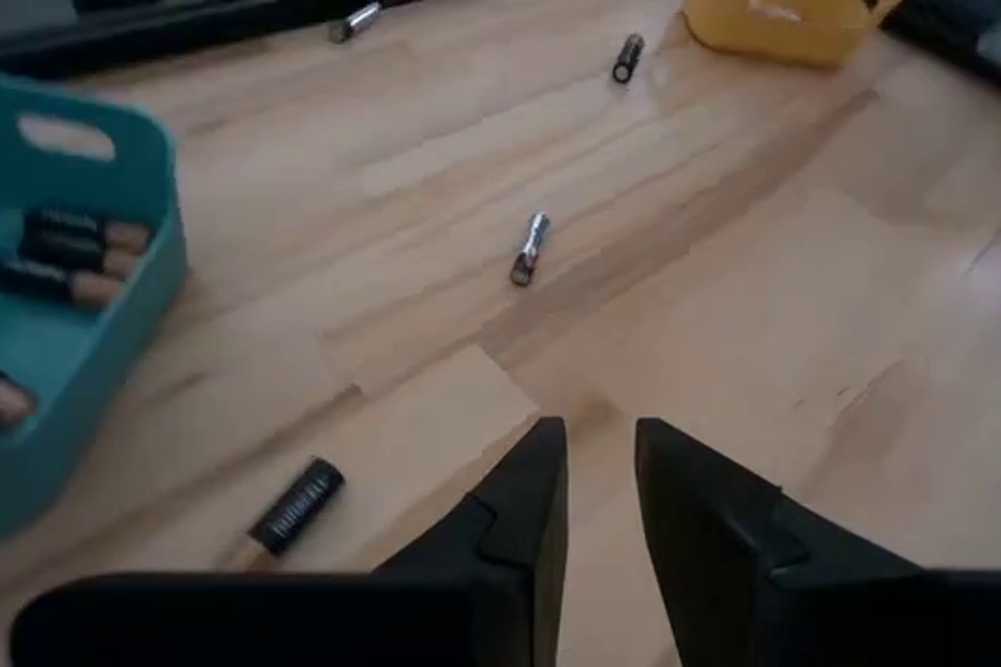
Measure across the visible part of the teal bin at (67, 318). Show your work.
Actual size ≈ 13.7 cm
Opposite edges: (67, 93), (67, 477)
Apparent size = 477 − 93 = 384 px
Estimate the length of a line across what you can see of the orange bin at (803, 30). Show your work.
Actual size ≈ 12.8 cm
Opposite edges: (694, 33), (866, 33)
Apparent size = 866 − 694 = 172 px
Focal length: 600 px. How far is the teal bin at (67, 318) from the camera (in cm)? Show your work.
Distance = focal length × actual size ÷ apparent size = 600 × 13.7 ÷ 384 = 21.4 cm
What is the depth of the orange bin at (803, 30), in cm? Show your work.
Distance = focal length × actual size ÷ apparent size = 600 × 12.8 ÷ 172 = 44.7 cm
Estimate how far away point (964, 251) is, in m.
0.365
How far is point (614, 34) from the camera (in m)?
0.448
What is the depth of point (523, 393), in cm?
24.7
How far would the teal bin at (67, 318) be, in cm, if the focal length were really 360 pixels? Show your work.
Distance = focal length × actual size ÷ apparent size = 360 × 13.7 ÷ 384 = 12.8 cm
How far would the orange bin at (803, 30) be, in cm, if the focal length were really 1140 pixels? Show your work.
Distance = focal length × actual size ÷ apparent size = 1140 × 12.8 ÷ 172 = 84.8 cm
